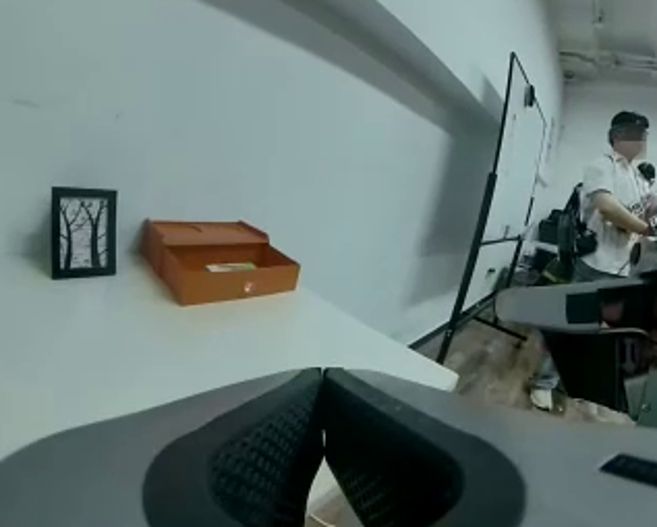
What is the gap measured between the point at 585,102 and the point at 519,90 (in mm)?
4296

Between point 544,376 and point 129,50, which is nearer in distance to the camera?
point 129,50

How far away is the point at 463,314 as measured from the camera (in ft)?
9.614

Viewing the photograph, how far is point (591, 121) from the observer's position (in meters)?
3.856

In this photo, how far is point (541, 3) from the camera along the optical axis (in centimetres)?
215.3

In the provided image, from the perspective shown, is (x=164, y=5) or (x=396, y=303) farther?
(x=396, y=303)

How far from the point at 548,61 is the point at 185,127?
4043 mm

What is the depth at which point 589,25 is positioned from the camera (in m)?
2.534

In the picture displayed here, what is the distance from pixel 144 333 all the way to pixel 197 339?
8.0 centimetres

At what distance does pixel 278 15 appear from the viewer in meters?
0.699

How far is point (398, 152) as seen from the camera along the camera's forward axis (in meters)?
1.326

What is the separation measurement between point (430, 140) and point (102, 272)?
1511mm

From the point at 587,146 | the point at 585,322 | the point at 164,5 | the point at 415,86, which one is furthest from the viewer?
the point at 587,146

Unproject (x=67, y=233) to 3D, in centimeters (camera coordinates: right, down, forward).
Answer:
(-47.7, -4.3, 47.2)

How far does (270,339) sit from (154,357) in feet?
0.581

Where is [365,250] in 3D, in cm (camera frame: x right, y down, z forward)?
(16.4, -5.8, 137.0)

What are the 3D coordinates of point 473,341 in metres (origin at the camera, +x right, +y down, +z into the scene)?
(1.222, 0.678, 2.529)

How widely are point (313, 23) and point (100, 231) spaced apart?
82.0cm

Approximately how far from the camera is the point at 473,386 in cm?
190.0

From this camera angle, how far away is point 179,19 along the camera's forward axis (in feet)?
1.761

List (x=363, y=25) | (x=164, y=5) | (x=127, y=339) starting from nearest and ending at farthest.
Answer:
(x=127, y=339), (x=164, y=5), (x=363, y=25)

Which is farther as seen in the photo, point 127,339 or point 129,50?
point 129,50

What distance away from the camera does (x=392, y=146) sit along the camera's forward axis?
4.184 feet
